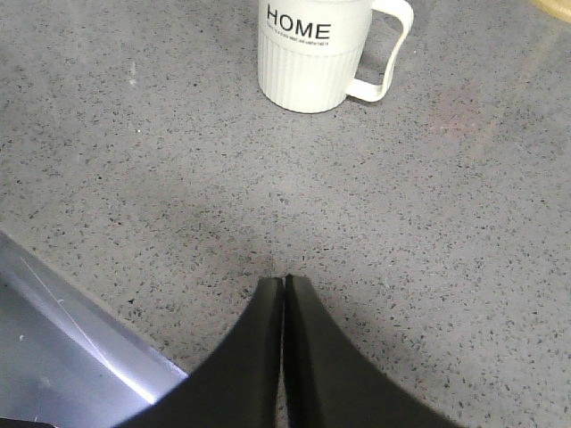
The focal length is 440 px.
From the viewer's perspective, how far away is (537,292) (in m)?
0.26

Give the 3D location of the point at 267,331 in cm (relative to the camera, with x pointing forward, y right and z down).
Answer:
(8.5, -0.3, 2.5)

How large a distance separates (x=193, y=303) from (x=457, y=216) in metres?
0.18

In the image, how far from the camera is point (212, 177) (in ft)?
0.96

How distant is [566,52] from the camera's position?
424 millimetres

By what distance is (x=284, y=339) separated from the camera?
0.10m

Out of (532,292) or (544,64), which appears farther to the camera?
(544,64)

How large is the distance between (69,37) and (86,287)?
0.23m

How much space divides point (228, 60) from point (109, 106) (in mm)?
107

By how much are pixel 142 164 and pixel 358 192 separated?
14.7cm

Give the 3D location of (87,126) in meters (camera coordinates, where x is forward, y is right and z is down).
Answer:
(0.312, -0.137, -0.055)

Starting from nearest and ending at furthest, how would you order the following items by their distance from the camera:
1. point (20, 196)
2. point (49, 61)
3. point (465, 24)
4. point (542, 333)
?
1. point (542, 333)
2. point (20, 196)
3. point (49, 61)
4. point (465, 24)

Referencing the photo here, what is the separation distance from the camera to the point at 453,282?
26.3 cm

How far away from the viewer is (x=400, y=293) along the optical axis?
0.26 m

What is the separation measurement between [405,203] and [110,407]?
0.21 metres

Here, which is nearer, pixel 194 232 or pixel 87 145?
pixel 194 232

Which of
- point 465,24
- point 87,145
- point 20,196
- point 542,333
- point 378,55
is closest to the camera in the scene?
point 542,333

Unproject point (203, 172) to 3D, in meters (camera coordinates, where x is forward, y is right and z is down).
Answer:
(0.296, -0.053, -0.021)

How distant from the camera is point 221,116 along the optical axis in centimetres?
33.2

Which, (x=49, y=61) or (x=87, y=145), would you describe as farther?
(x=49, y=61)

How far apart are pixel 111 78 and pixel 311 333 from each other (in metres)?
0.32

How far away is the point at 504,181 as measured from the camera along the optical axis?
316 mm

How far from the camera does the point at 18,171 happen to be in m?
0.28
